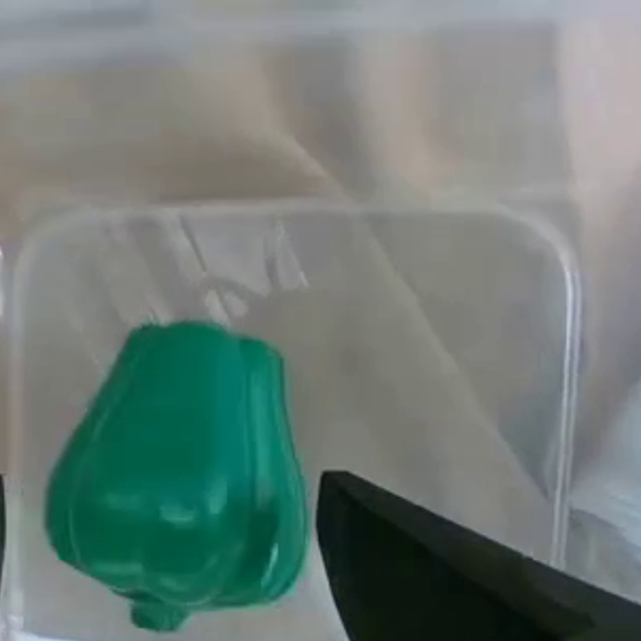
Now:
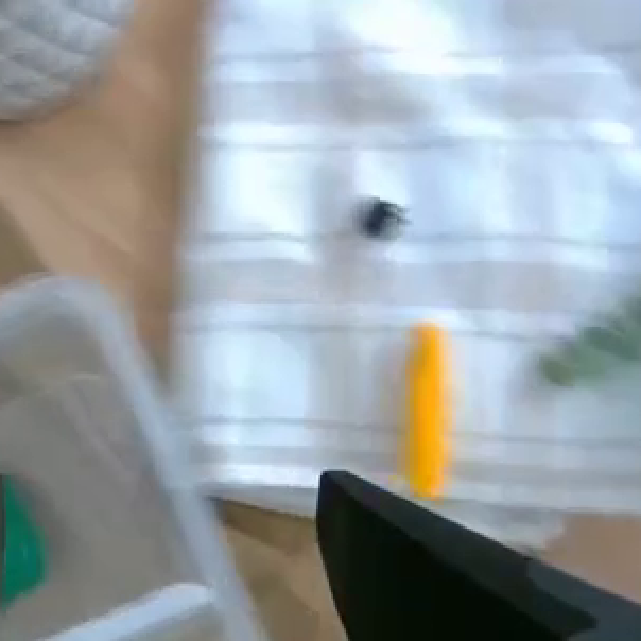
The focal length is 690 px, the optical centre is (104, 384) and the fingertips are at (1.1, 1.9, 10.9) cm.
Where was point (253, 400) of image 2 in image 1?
out of view
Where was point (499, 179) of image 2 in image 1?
out of view
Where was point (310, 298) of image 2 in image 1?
out of view
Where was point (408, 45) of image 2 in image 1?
out of view
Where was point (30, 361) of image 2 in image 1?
[412, 123]
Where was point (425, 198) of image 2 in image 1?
out of view
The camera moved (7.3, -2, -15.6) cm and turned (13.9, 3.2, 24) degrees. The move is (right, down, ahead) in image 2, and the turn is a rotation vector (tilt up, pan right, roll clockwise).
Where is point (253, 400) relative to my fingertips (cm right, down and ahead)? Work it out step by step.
In image 1: out of view, so can't triangulate
Depth by eye: about 27.9 cm
Right of the camera = (x - centre x) * depth / focal length = (253 - 104) * 27.9 / 690 = 6.0 cm
Down from the camera = (y - centre y) * depth / focal length = (400 - 384) * 27.9 / 690 = 0.6 cm
Offset = (right, down, depth) - fingertips = (6.0, 0.6, 27.9) - (1.1, 1.9, 10.9) = (4.9, -1.3, 17.0) cm
If I closed now, would that point be between the fingertips? no
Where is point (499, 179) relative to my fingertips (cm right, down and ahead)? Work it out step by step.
In image 1: out of view, so can't triangulate
Depth by eye: about 27.3 cm
Right of the camera: about 15.8 cm
Down from the camera: about -8.2 cm
Offset = (right, down, depth) - fingertips = (15.8, -8.2, 27.3) - (1.1, 1.9, 10.9) = (14.7, -10.1, 16.4) cm
If I closed now, would that point be between the fingertips? no
